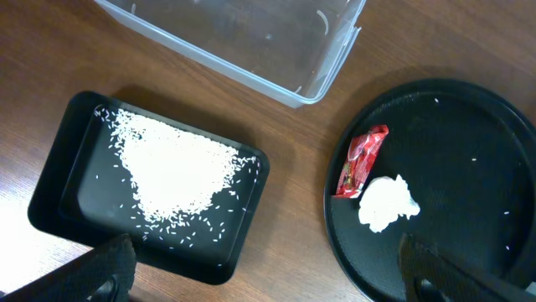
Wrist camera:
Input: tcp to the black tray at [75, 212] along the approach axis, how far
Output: 22.5 cm
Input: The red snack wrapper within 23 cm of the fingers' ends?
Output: No
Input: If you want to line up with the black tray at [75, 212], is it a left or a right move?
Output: Left
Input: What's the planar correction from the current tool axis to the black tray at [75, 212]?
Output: 26.6 cm to the left / 16.7 cm down
